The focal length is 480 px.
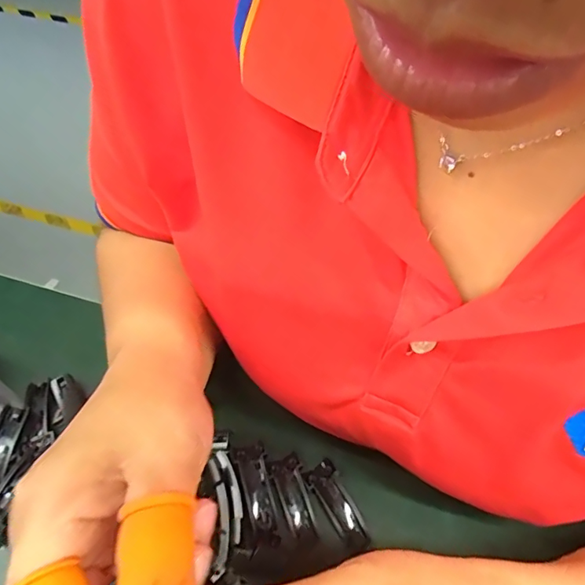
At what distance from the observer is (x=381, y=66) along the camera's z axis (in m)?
0.09

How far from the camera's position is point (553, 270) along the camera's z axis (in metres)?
0.18

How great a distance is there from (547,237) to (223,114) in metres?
0.14

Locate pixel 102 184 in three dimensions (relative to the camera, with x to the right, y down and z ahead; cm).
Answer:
(-12.2, -6.9, 31.2)

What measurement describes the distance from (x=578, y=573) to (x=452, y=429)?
7.3cm

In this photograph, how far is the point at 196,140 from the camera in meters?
0.22

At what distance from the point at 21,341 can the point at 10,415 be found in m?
0.07

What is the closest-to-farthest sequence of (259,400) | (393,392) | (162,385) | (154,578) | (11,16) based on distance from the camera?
(154,578) → (162,385) → (393,392) → (259,400) → (11,16)

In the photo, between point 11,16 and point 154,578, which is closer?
point 154,578

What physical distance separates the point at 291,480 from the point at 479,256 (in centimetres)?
20.2

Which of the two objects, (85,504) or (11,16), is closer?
(85,504)

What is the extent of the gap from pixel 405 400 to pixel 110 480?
0.449 feet

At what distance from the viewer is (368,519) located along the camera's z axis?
316mm

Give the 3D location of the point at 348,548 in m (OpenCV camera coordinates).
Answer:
(0.035, 0.161, 0.304)

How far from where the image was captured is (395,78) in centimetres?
9.0

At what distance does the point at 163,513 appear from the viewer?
0.15 m

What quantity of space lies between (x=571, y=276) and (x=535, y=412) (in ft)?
0.21

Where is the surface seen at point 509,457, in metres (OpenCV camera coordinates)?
(0.097, 0.074, 0.216)

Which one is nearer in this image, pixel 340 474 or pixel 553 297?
pixel 553 297

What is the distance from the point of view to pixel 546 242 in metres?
0.18

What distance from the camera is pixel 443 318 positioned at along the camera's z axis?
0.698 ft

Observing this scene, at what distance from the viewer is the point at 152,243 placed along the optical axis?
1.053 feet

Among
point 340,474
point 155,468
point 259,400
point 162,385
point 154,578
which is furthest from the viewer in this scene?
point 259,400
